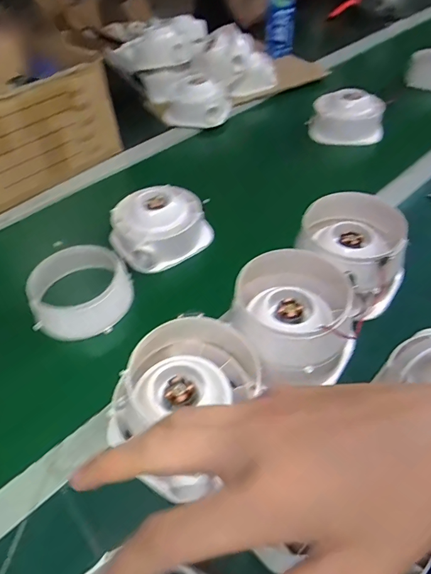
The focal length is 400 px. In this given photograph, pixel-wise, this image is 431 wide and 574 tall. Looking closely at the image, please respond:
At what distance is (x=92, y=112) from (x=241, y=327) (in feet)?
1.663

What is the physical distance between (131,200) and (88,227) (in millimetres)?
185

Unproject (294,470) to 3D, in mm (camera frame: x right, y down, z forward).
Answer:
(30, 68, 150)

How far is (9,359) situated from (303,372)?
39.1 centimetres

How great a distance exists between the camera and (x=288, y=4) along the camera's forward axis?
97.9cm

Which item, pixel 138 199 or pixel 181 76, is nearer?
pixel 138 199

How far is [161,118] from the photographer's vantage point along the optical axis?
0.869 metres

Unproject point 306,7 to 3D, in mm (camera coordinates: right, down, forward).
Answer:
(299, -920, 1330)

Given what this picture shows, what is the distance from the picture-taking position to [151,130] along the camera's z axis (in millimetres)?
1029

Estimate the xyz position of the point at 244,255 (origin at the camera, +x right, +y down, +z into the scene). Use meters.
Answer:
(0.069, -0.075, 0.979)

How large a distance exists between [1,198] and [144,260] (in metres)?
0.288

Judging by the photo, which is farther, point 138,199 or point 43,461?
point 138,199

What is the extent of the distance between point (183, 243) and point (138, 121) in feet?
1.884

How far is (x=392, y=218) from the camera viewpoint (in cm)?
46.7

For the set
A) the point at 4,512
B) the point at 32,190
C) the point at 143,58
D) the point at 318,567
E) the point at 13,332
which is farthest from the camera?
the point at 143,58

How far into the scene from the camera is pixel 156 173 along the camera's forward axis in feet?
2.624

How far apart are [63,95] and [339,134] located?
49.9 centimetres

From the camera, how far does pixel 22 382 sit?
0.542 m

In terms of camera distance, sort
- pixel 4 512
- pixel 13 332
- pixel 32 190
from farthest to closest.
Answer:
pixel 32 190
pixel 13 332
pixel 4 512

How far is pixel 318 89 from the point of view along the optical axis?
3.406 feet

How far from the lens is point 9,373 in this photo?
0.538m

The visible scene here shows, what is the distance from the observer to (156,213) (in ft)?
1.900
